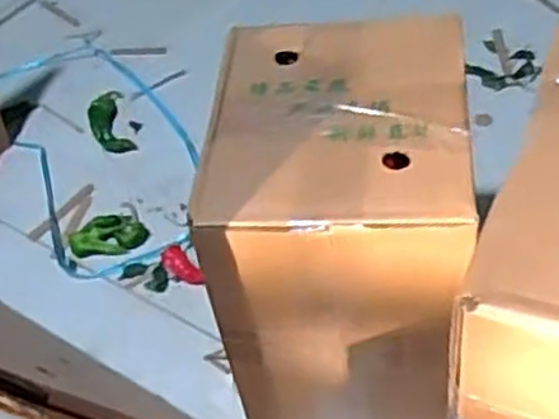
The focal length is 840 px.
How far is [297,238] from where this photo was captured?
525mm

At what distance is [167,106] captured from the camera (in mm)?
1091

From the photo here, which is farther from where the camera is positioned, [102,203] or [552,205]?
[102,203]

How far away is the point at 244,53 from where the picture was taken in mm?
652

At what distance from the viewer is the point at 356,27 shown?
0.656m

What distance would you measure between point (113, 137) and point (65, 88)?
0.147 m

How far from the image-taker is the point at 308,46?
649 millimetres

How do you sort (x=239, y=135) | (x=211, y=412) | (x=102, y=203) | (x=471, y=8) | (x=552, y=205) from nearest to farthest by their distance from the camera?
1. (x=552, y=205)
2. (x=239, y=135)
3. (x=211, y=412)
4. (x=102, y=203)
5. (x=471, y=8)

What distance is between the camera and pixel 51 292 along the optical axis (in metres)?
0.892

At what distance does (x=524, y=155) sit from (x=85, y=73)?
33.56 inches

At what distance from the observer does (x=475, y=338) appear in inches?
15.04

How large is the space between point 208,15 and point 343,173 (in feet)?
2.558

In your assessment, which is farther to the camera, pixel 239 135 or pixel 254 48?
pixel 254 48

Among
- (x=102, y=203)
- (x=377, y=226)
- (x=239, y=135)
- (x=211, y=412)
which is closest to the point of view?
(x=377, y=226)

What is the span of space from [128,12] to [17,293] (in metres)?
0.551

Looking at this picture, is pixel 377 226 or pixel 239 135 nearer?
pixel 377 226

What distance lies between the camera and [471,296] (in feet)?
1.229

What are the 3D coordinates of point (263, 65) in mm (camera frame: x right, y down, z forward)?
(-12, -109, 638)

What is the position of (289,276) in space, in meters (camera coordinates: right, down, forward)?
(0.006, 0.044, 0.550)

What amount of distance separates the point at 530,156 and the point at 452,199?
10.0 cm

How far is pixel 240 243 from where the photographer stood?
21.00 inches

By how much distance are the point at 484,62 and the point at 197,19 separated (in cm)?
43.3

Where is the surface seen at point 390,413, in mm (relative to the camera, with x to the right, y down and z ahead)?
(88, 161, 655)
